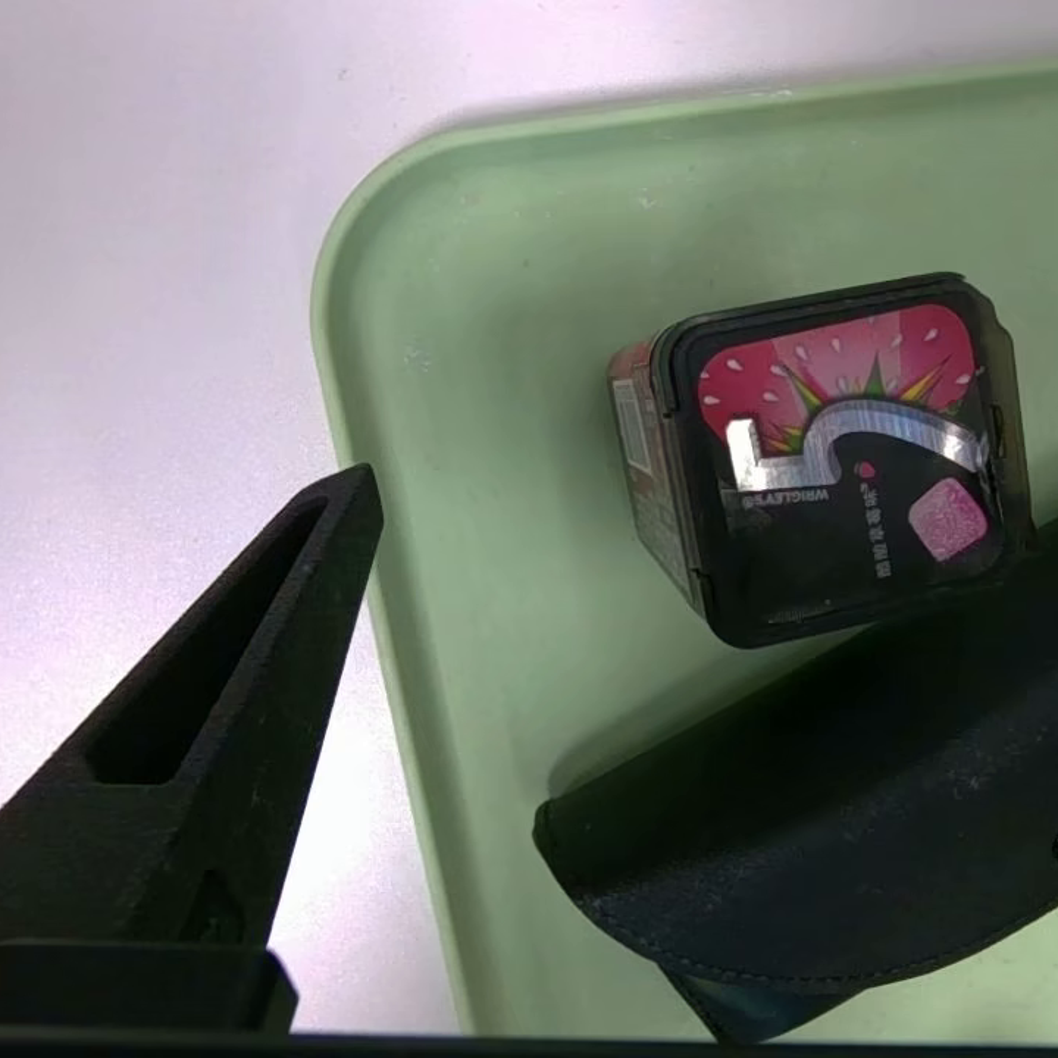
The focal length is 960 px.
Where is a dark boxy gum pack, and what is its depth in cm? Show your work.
Pixel: (817, 409)
Edge pixels: (798, 299), (858, 623)
Size in pixels = sqrt((858 - 798)^2 + (623 - 299)^2) = 330 px
Real size ≈ 4.0 cm
Distance from the camera = focal length * real size / size in pixels = 960 * 4.0 / 330 = 11.6 cm
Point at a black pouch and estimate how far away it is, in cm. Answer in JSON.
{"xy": [857, 828], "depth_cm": 16.8}
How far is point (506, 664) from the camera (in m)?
0.196
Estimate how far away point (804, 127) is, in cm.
18.8
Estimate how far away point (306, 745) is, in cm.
9.4
